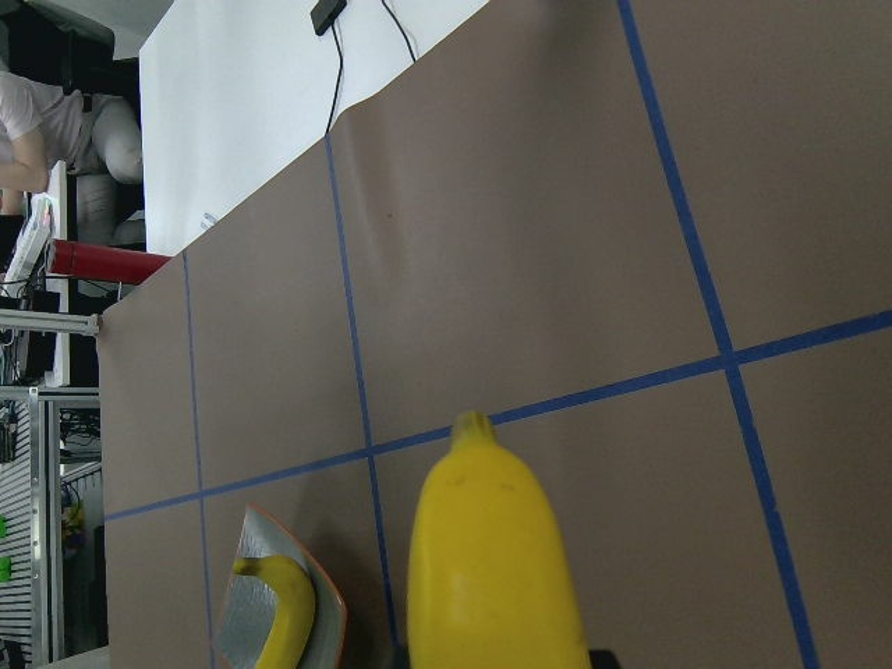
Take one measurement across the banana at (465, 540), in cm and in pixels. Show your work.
True span ≈ 3.4 cm
Opposite edges: (411, 540), (562, 540)
Span in the image = 562 − 411 = 151 px
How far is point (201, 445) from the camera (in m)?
0.984
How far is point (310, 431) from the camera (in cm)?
79.4
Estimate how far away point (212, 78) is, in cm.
129.0
